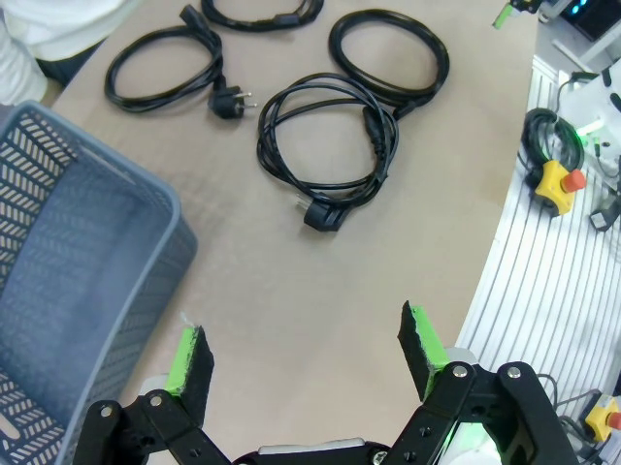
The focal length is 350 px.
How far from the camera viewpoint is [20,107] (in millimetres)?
236

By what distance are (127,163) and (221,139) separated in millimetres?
157

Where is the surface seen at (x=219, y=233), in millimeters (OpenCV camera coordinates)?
(-97, -4, 364)

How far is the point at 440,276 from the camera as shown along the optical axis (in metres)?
0.383

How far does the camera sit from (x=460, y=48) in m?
0.453

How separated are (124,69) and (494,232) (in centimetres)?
52.7

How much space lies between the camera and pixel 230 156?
0.380 m

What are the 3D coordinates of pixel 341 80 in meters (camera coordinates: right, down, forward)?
(0.038, -0.199, 0.414)

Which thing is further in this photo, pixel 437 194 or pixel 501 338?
pixel 501 338

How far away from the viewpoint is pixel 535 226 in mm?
573

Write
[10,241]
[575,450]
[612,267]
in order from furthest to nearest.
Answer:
[612,267] > [575,450] > [10,241]

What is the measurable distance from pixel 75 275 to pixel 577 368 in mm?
862

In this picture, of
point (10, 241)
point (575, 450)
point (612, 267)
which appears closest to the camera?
point (10, 241)

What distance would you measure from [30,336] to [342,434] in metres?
0.381

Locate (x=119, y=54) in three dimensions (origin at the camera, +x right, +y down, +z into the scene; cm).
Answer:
(-25.7, -24.6, 37.9)

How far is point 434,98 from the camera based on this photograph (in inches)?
16.80

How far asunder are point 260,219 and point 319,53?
23.7cm

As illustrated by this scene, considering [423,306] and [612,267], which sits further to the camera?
[612,267]

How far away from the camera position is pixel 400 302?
1.221 feet

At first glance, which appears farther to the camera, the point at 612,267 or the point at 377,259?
the point at 612,267

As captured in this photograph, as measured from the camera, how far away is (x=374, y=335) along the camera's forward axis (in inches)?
14.27

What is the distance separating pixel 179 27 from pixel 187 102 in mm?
124

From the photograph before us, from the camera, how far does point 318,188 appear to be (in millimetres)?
375
